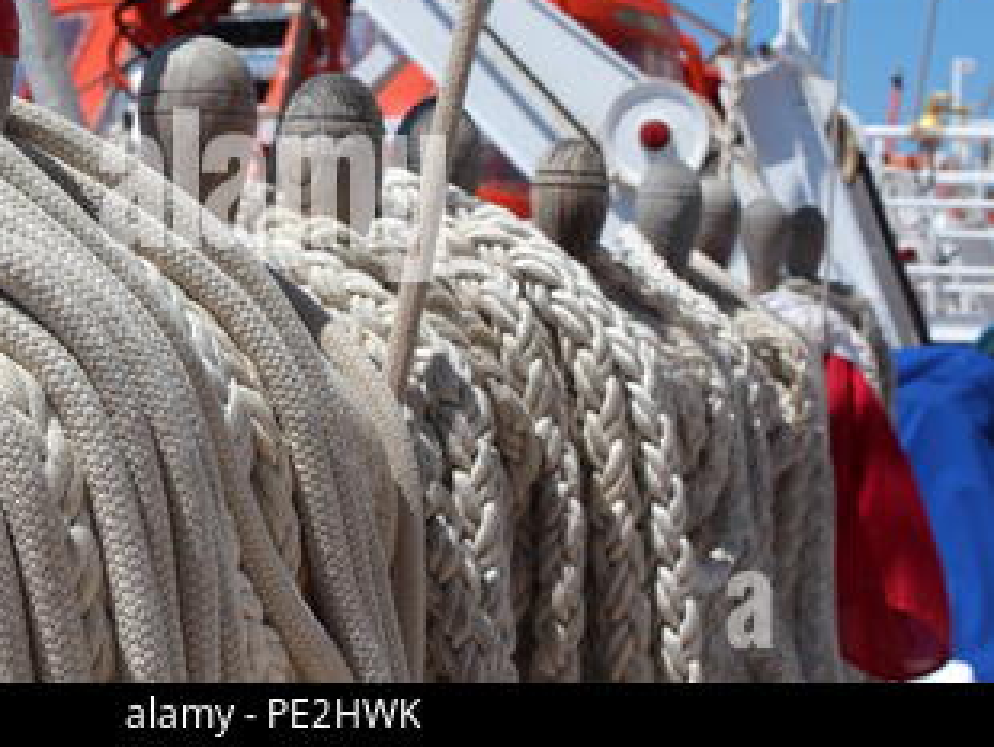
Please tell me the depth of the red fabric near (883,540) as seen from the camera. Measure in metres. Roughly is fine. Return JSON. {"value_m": 3.6}
